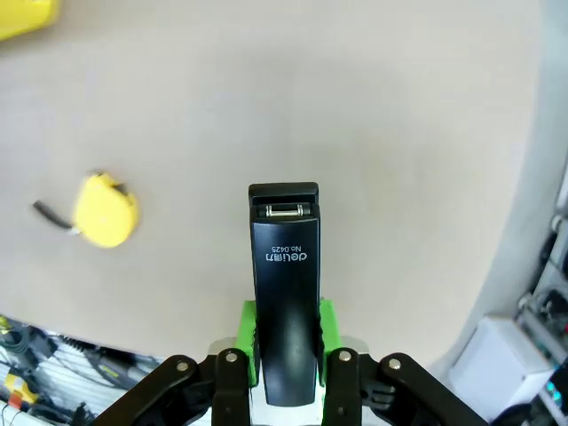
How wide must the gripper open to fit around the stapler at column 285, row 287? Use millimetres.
Roughly 24 millimetres
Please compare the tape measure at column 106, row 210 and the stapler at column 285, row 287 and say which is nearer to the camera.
The stapler
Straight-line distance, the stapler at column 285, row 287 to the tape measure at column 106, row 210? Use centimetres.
Roughly 21.1 centimetres
